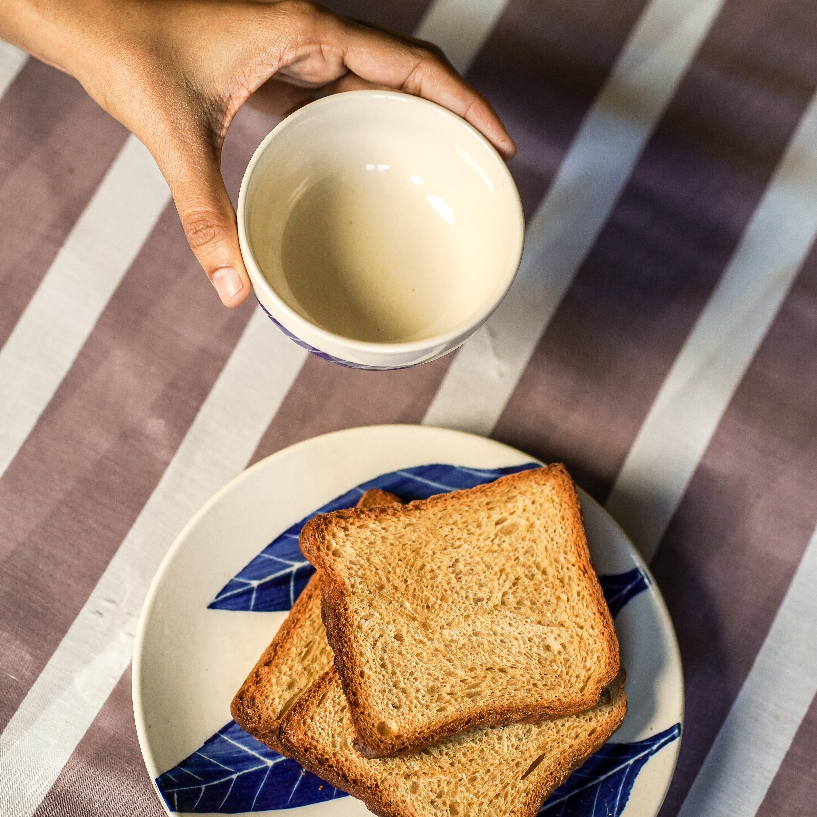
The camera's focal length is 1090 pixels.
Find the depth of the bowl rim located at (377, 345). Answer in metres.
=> Around 0.357 m.
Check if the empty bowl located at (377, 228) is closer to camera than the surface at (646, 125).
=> Yes.
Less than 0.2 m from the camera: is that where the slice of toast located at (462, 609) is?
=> No.
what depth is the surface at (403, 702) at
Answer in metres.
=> Around 0.426 m.
